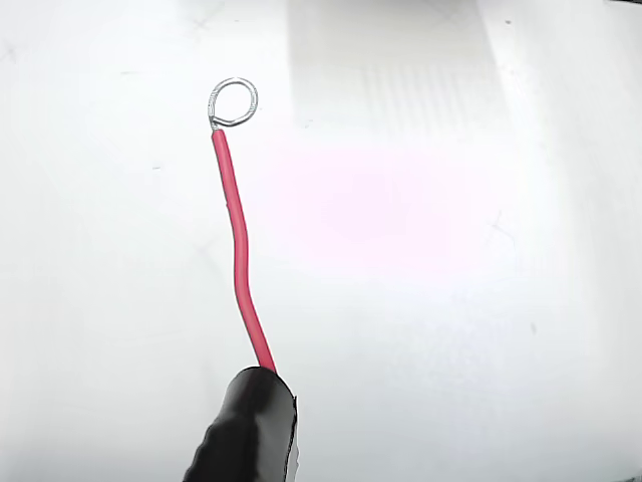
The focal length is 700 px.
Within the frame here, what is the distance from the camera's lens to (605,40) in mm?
301

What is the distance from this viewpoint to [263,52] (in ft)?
0.966

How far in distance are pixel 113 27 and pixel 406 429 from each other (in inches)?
8.95

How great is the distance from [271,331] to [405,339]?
0.047 m

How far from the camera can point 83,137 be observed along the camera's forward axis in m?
0.277

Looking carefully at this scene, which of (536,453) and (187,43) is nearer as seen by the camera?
(536,453)

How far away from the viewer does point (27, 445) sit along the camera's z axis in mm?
221

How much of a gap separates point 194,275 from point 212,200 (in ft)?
0.104

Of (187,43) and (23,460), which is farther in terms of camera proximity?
(187,43)

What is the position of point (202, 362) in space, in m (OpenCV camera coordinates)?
(-0.048, 0.041, 0.237)

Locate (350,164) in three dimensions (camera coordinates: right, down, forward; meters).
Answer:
(0.004, -0.031, 0.270)

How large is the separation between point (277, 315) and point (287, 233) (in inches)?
1.27

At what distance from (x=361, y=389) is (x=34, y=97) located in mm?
199

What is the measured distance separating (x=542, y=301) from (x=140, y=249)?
5.97 inches

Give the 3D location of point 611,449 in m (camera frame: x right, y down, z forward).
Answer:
(0.098, 0.074, 0.221)

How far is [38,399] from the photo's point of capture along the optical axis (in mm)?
229

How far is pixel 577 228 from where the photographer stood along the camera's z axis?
0.846 ft

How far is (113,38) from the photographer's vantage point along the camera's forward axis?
0.301m

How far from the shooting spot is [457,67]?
0.291 meters

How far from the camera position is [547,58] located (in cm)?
29.4
